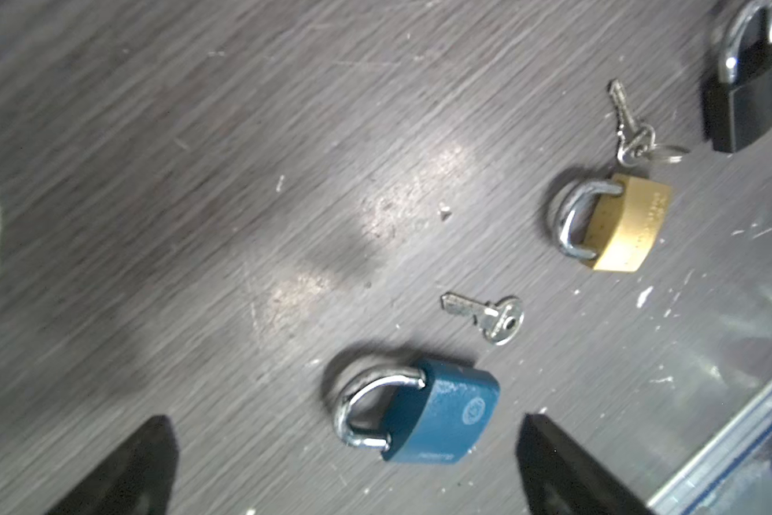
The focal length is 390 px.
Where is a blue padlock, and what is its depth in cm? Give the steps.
Pixel: (447, 397)
Edges: (406, 462), (424, 359)
Size in the image = √((424 − 406)² + (462 − 359)²) = 105 px
Physical size ≈ 3.6 cm
Distance from the camera = focal length × physical size ÷ size in the image = 390 × 3.6 ÷ 105 = 13.4 cm
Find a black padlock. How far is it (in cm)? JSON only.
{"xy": [744, 85], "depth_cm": 14.0}
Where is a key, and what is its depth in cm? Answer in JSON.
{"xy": [498, 319], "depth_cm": 14.8}
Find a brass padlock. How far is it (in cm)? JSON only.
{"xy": [628, 216], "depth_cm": 14.2}
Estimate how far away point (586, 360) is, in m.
0.184
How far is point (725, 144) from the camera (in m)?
0.154
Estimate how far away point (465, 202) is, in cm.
12.5
